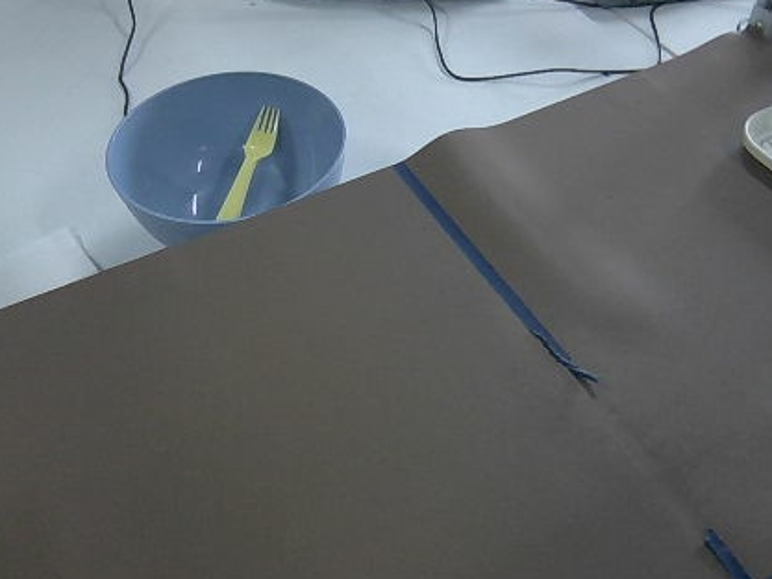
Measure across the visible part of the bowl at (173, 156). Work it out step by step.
Physical size ≈ 19.1 cm
Opposite edges: (114, 187), (333, 106)
Apparent size = sqrt((333 - 114)^2 + (187 - 106)^2) = 233 px
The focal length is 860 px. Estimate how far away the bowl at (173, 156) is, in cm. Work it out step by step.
Depth = focal length * physical size / apparent size = 860 * 19.1 / 233 = 70.5 cm
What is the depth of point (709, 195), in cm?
63.8
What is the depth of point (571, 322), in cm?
56.0
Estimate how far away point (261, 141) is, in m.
0.760
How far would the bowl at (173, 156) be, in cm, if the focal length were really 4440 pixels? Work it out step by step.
Depth = focal length * physical size / apparent size = 4440 * 19.1 / 233 = 364.0 cm
